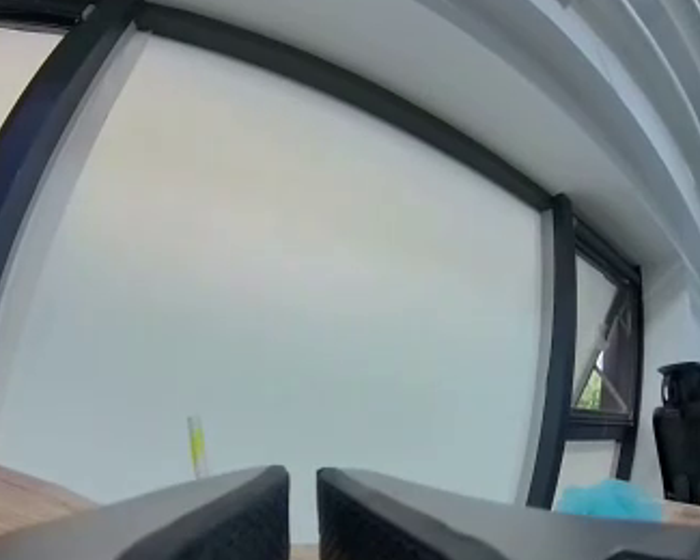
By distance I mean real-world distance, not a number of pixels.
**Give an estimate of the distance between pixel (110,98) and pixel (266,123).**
0.391 m

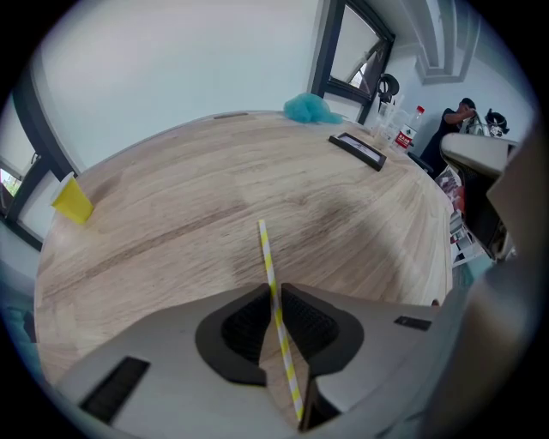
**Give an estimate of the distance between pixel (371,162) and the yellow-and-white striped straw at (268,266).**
0.318 m

